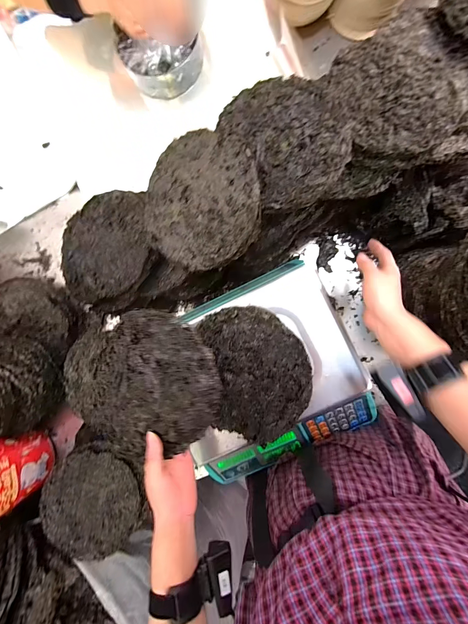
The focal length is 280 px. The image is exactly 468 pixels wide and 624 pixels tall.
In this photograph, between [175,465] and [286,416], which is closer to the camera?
[175,465]

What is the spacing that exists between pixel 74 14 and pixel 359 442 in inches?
40.16

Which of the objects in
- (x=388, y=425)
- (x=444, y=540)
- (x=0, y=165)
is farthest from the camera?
(x=0, y=165)

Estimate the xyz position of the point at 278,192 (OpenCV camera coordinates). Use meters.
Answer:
(0.065, -0.175, 0.406)

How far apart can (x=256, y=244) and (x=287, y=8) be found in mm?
545

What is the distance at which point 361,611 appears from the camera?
0.20m

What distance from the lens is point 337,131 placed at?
1.308 feet

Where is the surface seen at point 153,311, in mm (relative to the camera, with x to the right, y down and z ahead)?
(-105, -1, 362)

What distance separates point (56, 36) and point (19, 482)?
1046 millimetres

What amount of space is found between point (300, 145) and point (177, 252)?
0.797 ft

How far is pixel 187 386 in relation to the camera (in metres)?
0.35

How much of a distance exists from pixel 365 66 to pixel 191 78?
383 millimetres

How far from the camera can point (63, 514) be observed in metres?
0.55

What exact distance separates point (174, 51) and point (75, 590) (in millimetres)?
1086

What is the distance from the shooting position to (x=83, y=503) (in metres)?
0.56

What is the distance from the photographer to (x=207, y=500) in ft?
2.65

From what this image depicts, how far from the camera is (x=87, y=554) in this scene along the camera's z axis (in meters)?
0.54

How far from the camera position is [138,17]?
0.57 metres

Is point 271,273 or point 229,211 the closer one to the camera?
point 229,211

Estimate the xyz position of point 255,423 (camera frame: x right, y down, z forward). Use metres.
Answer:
(0.035, 0.177, 0.439)

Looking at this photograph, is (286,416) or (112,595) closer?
(286,416)

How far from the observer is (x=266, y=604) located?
0.836 feet

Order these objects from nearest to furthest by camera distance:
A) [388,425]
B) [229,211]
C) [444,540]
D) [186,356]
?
[444,540] < [186,356] < [229,211] < [388,425]
